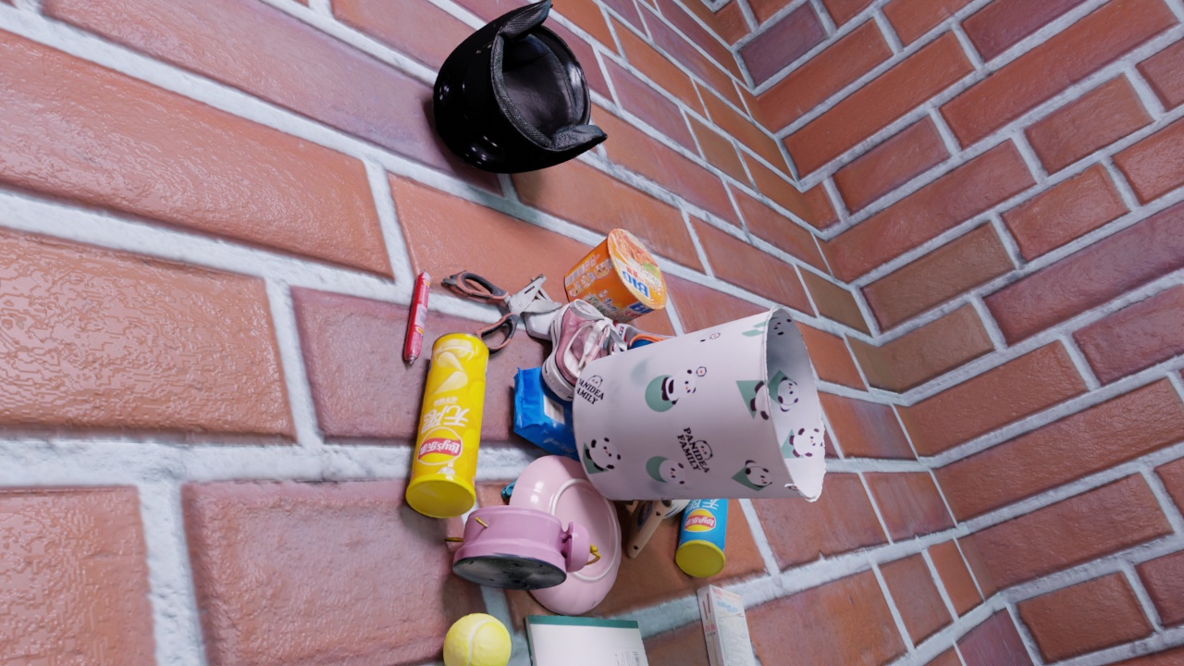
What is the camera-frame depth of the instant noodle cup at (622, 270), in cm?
138.4
